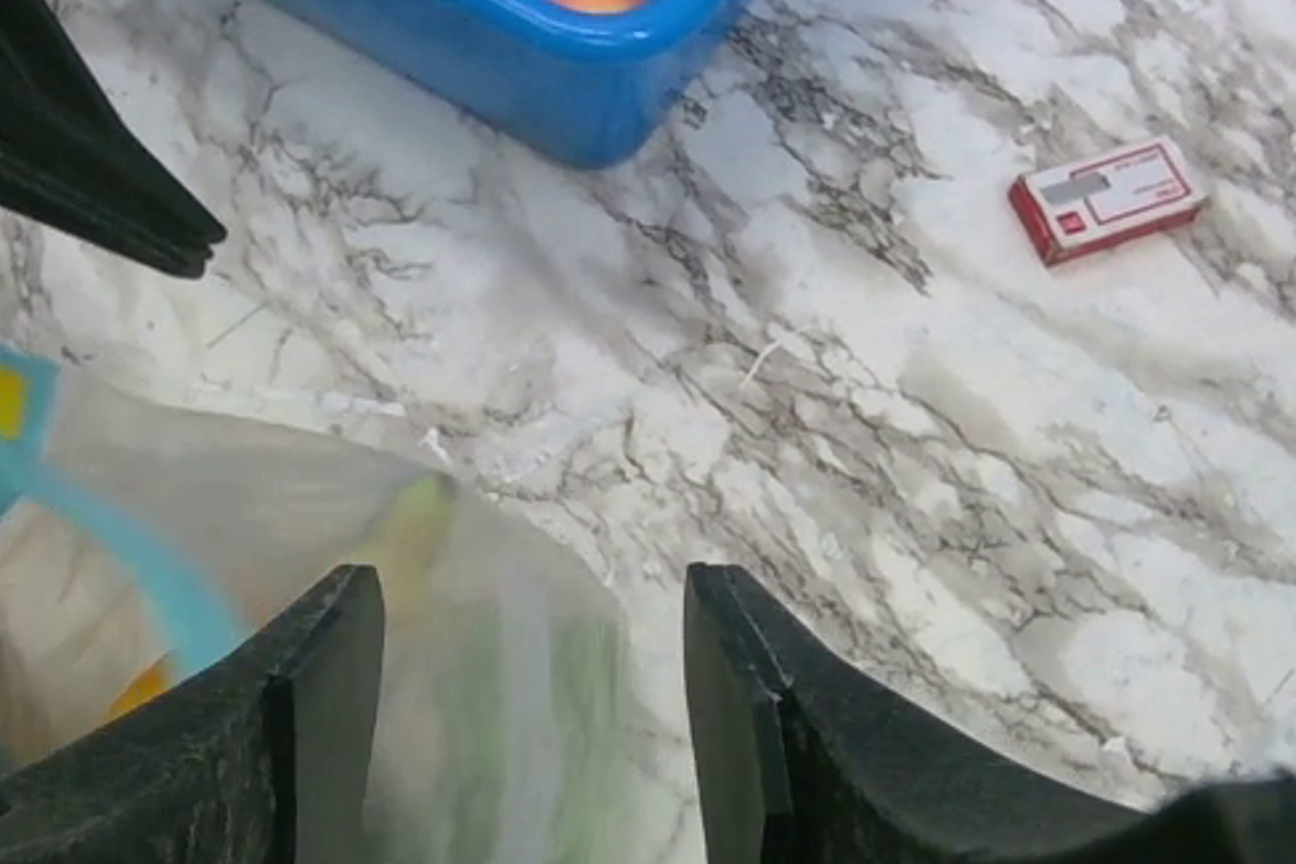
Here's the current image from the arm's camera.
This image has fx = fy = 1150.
how wide would u say the small red-and-white box is
Give it in millimeters. Just the number.
=> 39
What does the small red-and-white box measure lengthwise, in millimeters? Just the number.
=> 76
Estimate depth: the small red-and-white box. Give it in millimeters. Just the number.
=> 469
